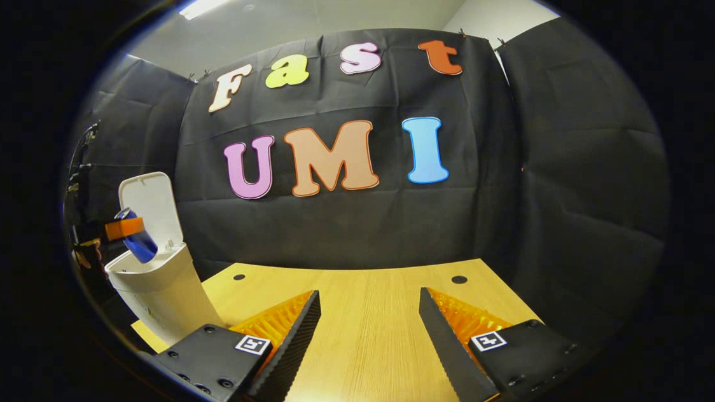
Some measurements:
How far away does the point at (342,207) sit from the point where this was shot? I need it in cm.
The depth is 86.8 centimeters.
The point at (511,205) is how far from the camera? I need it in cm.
About 76.1 centimeters from the camera.
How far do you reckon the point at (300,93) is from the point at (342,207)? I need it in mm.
~664 millimeters
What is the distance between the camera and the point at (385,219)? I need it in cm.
Estimated at 84.8 centimeters.
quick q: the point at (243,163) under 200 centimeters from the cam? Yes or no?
Yes.
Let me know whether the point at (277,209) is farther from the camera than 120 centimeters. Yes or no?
No.
